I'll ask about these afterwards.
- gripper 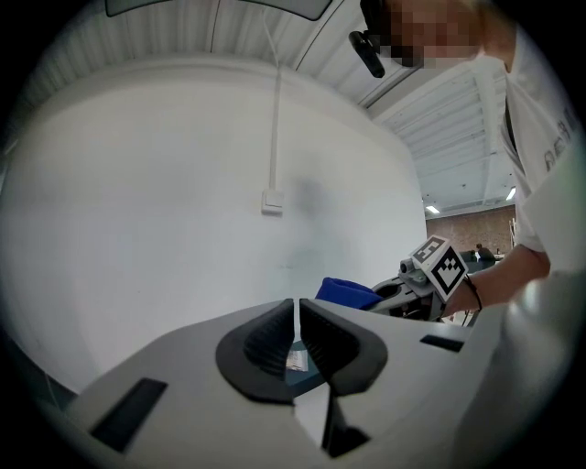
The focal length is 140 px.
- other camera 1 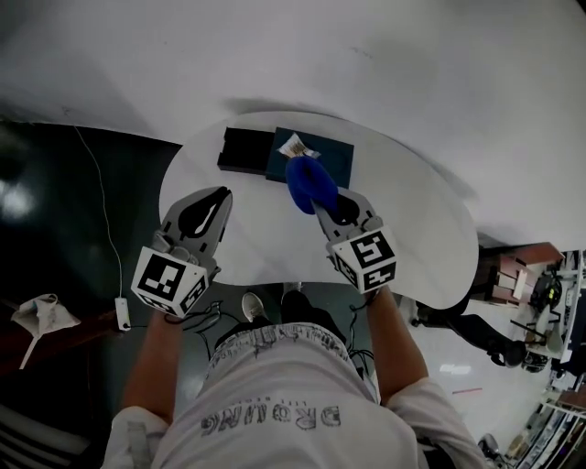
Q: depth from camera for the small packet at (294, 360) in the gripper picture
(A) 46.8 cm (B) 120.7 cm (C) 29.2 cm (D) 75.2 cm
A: C
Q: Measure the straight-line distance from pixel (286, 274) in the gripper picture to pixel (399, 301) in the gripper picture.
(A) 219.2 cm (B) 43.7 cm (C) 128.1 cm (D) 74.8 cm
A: B
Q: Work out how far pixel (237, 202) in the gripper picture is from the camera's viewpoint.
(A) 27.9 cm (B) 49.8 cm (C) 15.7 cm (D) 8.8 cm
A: B
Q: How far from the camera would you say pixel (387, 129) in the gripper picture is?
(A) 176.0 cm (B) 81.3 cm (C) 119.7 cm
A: C
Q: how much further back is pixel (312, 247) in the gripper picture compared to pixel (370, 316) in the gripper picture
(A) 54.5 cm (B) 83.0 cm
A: A
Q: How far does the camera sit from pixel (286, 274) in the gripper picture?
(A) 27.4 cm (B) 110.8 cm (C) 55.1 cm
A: C
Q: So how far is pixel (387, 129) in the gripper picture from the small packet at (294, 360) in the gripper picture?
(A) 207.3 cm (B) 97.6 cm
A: A
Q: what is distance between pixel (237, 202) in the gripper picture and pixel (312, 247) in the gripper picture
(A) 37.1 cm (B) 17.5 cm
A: A
